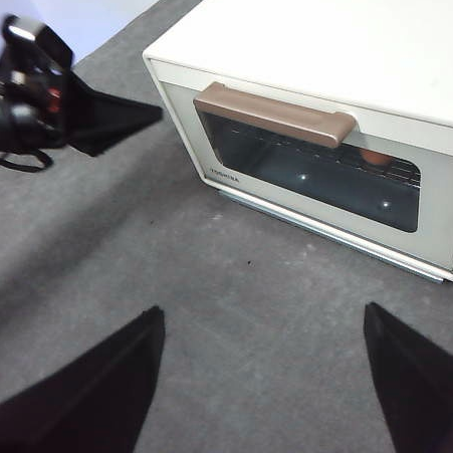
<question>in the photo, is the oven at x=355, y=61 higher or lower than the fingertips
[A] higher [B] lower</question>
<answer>A</answer>
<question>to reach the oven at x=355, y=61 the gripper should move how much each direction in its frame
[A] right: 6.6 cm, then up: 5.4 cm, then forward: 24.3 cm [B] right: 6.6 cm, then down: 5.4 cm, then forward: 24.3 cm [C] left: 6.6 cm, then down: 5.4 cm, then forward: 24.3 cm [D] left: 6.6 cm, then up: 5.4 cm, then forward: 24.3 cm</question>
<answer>A</answer>
